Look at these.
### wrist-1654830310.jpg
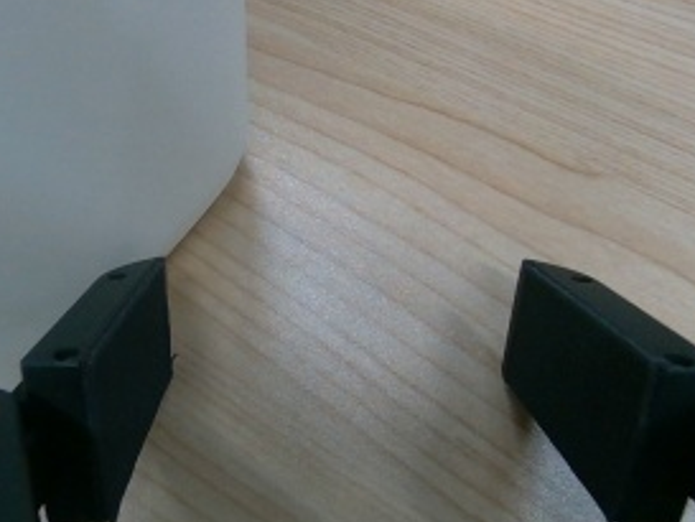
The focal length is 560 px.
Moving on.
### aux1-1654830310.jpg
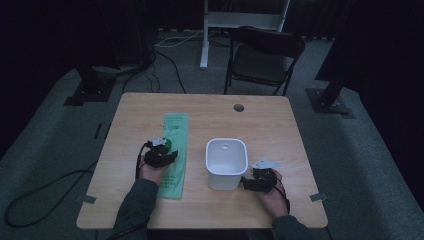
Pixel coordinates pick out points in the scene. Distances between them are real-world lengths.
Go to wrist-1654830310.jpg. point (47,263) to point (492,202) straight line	96 mm
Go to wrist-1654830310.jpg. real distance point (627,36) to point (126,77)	148 mm
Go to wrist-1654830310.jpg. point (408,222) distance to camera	127 mm
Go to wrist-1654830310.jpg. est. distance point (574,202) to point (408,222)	39 mm
